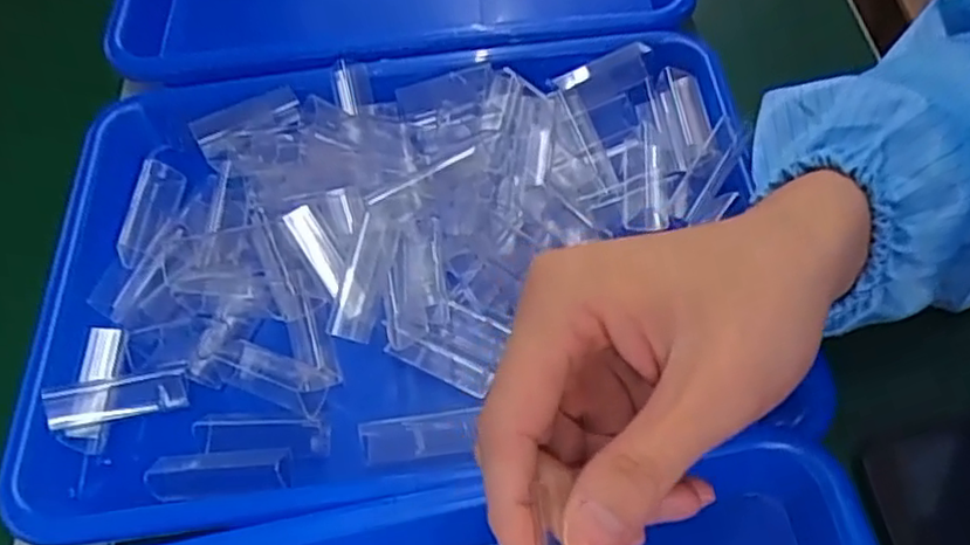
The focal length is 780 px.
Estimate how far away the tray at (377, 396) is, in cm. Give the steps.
Opposite edges: (67, 207), (738, 124)
Actual size ≈ 31.3 cm
Size in pixels = sqrt((738 - 67)^2 + (207 - 124)^2) = 676 px
Depth = focal length * actual size / size in pixels = 780 * 31.3 / 676 = 36.1 cm
